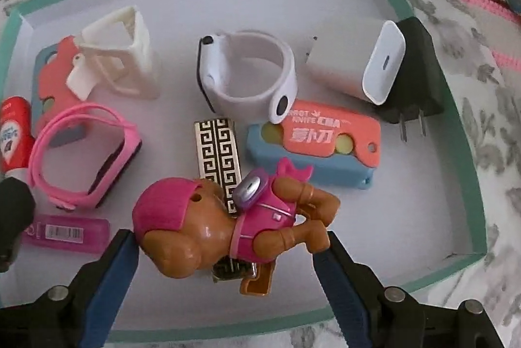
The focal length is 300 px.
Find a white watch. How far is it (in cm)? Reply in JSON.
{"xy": [246, 79], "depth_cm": 17.8}
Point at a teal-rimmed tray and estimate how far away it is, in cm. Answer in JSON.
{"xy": [474, 201], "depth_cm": 12.6}
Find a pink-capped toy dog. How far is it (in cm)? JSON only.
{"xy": [217, 225], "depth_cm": 10.5}
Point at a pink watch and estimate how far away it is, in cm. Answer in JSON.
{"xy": [82, 152], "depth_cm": 17.1}
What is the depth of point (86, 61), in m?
0.145
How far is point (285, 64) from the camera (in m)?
0.136
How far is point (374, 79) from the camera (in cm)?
13.1
